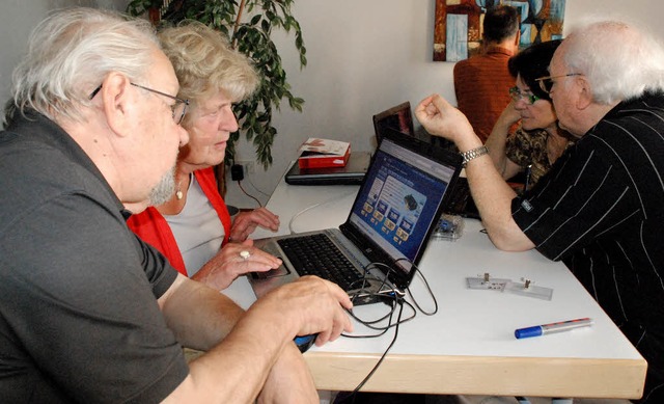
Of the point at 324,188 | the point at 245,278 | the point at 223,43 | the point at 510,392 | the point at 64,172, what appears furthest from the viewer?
the point at 324,188

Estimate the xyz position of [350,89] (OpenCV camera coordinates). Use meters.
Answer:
(0.13, -0.81, 3.86)

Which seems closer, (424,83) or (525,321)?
(525,321)

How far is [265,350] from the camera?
0.82 metres

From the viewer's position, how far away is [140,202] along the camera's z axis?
2.96 feet

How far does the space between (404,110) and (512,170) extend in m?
0.63

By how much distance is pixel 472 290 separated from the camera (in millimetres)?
1160

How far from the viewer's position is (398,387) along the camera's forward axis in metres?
0.94

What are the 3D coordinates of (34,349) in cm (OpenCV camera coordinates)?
(-34, 17, 61)

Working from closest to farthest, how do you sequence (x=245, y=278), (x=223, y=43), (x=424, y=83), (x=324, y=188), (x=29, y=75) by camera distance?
1. (x=29, y=75)
2. (x=245, y=278)
3. (x=223, y=43)
4. (x=324, y=188)
5. (x=424, y=83)

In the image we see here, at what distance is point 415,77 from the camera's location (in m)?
3.83

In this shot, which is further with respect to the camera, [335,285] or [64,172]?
[335,285]

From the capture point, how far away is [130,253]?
0.68m

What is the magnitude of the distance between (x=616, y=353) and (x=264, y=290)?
0.68 m

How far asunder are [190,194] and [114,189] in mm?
785

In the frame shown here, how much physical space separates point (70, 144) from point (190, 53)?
74cm

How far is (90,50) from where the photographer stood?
29.8 inches

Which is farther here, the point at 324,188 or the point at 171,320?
the point at 324,188

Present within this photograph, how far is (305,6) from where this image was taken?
371 centimetres

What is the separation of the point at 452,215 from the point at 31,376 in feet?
3.87

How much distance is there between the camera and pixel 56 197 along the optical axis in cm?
62

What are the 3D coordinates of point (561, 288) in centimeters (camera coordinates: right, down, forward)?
(50, 19, 117)

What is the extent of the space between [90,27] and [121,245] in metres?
0.36
